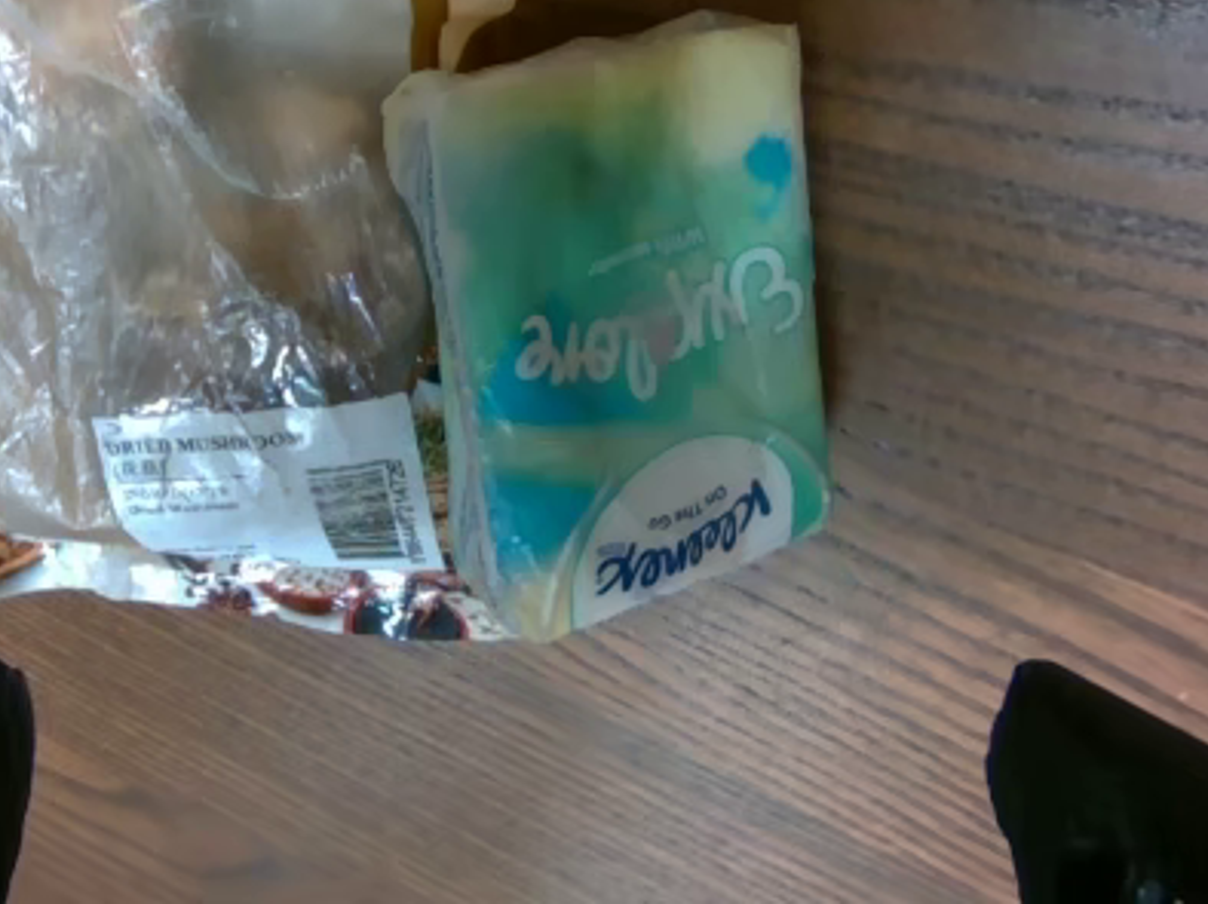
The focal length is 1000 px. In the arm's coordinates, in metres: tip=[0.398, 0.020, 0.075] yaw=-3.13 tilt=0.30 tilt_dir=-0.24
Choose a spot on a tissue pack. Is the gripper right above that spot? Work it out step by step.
Tissue pack: pixel (636, 326)
Spot straight below the gripper: (568, 530)
Offset right in the image ≈ 0.005 m
Offset up in the image ≈ 0.024 m
Image right, in the arm's axes = (cos(yaw), sin(yaw)) = (cos(-3.13), sin(-3.13)) = (-1.000, -0.012)
Image up, in the arm's axes = (-sin(yaw), cos(yaw)) = (0.012, -1.000)
Move = offset right · image right + offset up · image up = 0.005 · (-1.000, -0.012) + 0.024 · (0.012, -1.000) = (-0.005, -0.024) m
New position = tip + move = (0.398, 0.020) + (-0.005, -0.024) = (0.393, -0.004) m
Distance to move = √((-0.005)² + (-0.024)²) = 0.025 m
Lined up (within 0.02 m)? 0.025 ≥ 0.02, so no
